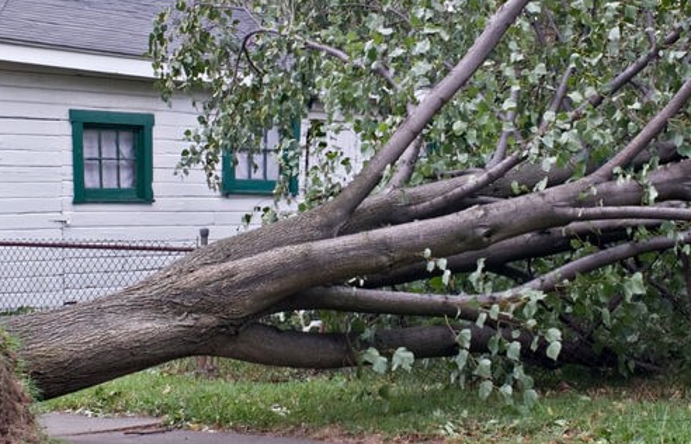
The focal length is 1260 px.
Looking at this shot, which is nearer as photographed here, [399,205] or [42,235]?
[399,205]

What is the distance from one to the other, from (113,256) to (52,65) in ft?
7.55

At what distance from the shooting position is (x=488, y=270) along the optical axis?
8.26 metres

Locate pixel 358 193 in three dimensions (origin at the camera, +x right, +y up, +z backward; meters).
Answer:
(0.08, 0.17, -7.21)

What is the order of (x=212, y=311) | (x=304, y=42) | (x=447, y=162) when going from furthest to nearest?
(x=304, y=42) → (x=447, y=162) → (x=212, y=311)

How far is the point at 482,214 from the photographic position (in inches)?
279

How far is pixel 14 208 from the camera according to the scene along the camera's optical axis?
13.0m

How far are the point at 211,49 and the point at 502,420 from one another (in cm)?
437

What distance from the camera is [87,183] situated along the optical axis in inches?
551

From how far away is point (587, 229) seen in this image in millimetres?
7255

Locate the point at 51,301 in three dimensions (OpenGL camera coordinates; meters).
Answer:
(-3.06, -0.82, -13.38)

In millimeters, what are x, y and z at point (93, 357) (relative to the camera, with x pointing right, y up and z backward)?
(-1270, -681, -6494)

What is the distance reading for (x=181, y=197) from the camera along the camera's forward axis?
15.1m

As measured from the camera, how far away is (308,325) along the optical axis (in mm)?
7829

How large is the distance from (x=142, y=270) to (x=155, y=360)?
7.65 m

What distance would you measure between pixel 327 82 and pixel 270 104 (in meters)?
1.53

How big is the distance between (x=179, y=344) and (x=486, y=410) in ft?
6.31

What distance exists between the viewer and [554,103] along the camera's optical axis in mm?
7939

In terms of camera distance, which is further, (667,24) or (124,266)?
(124,266)

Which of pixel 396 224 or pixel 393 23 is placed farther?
pixel 393 23

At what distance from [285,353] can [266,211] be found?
5.94ft

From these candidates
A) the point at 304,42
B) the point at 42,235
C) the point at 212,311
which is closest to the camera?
the point at 212,311

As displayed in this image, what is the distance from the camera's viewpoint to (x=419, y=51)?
24.5 feet
